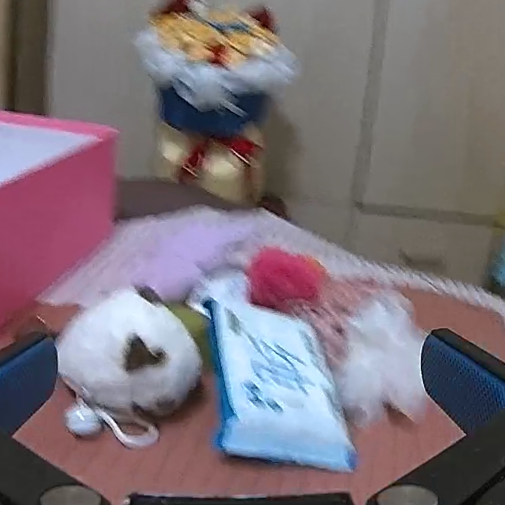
Question: If a crop mistakenly cut the white plush toy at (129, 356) out of the photo, which half was kept, right or left?
Answer: right

Question: Would you be wrong to say the pink box at (10, 193) is in neither the centre nor the left of the picture?
Answer: yes

